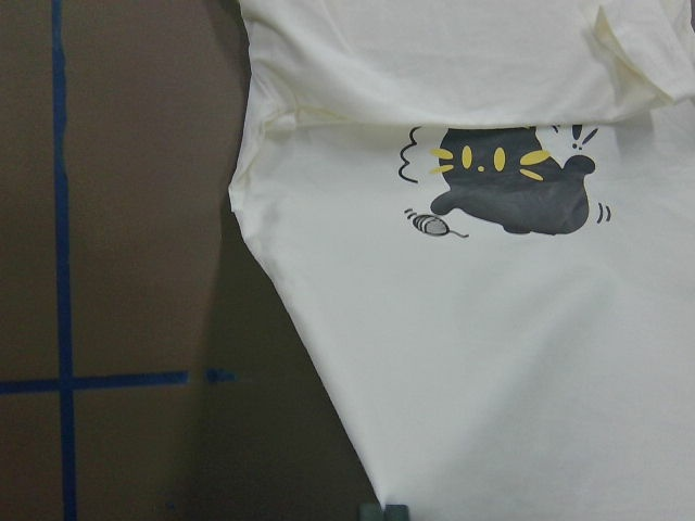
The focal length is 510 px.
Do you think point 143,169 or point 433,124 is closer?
point 143,169

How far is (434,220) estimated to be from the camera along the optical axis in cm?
43.9

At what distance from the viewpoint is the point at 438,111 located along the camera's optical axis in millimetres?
433

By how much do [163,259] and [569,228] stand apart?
1.169 ft

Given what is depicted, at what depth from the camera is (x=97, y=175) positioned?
1.308 feet

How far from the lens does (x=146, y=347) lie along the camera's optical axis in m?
0.41

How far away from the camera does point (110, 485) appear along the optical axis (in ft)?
1.31

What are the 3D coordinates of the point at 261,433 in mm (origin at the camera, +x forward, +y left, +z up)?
(419, 72, -141)

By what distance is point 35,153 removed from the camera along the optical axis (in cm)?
39.1

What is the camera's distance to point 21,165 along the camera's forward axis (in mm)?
390

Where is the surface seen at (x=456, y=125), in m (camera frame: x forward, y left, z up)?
(0.434, -0.093, 0.119)

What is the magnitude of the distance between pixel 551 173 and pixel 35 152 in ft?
1.42

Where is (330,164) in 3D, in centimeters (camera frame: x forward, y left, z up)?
(42.8, 1.5, 8.4)

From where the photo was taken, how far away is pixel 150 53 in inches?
15.92

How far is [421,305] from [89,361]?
273 millimetres

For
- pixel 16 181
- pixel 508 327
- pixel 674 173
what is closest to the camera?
pixel 16 181

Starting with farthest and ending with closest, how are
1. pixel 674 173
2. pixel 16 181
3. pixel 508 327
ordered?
pixel 674 173 → pixel 508 327 → pixel 16 181

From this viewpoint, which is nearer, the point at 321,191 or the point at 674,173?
the point at 321,191

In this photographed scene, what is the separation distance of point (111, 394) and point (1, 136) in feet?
0.71

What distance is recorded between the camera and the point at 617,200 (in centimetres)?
47.1

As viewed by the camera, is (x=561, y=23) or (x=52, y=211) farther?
(x=561, y=23)

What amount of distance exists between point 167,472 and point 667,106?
21.88 inches

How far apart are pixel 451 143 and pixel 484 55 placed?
0.08 m
